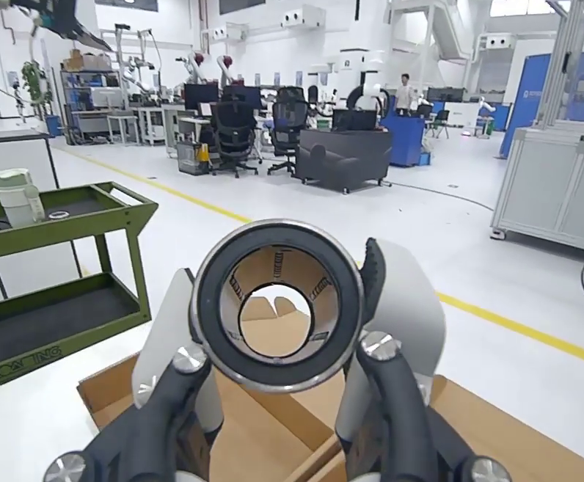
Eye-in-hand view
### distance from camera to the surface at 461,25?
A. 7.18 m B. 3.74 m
A.

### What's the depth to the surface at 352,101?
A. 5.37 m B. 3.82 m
B.

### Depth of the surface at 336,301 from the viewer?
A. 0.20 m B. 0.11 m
B.

